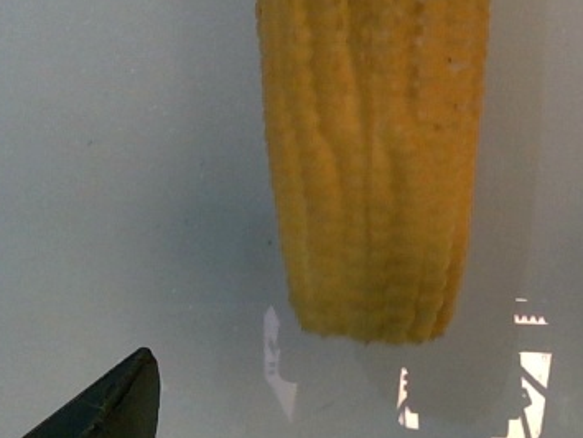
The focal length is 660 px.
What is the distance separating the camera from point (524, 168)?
0.532 ft

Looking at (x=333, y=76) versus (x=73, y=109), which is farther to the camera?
(x=73, y=109)

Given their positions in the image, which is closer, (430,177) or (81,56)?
(430,177)

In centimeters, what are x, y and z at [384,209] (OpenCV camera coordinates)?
(1.7, -0.2, 11.9)

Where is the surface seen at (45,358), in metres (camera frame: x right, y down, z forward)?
(-0.068, 0.039, 0.191)

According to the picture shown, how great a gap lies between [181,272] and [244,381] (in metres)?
0.034

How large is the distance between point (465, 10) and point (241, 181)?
0.270ft

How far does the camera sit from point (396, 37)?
11.3 cm

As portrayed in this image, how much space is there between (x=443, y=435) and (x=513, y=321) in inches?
1.43

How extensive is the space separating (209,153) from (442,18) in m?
0.084

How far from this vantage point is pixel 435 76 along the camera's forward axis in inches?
4.45

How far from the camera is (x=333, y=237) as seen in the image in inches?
4.88

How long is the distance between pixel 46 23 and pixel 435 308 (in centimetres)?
13.1

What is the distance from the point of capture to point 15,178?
0.191 meters

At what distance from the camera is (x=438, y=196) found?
0.118m

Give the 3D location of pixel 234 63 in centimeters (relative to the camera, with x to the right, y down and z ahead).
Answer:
(-1.5, -4.1, 17.6)

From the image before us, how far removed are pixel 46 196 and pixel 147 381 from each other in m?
0.105

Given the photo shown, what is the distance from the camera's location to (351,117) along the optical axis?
117mm

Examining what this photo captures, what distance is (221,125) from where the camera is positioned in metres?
0.178

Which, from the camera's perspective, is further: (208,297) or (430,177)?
(208,297)

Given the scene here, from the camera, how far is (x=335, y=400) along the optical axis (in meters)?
0.177
